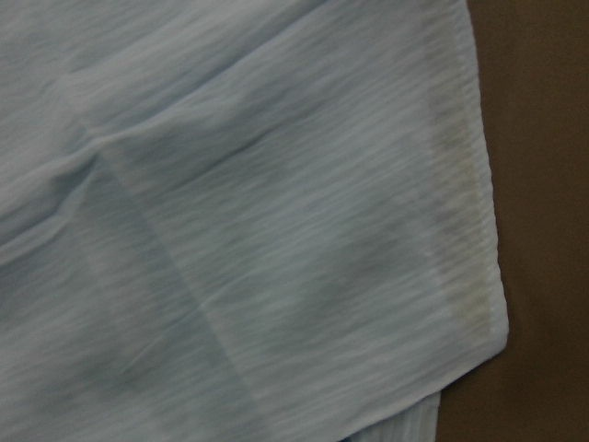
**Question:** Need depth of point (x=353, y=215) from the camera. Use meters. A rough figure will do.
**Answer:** Its depth is about 0.17m.

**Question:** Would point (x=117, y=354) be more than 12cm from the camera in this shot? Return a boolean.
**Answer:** True

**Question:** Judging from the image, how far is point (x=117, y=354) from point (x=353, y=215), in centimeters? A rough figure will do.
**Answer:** My estimate is 11cm.

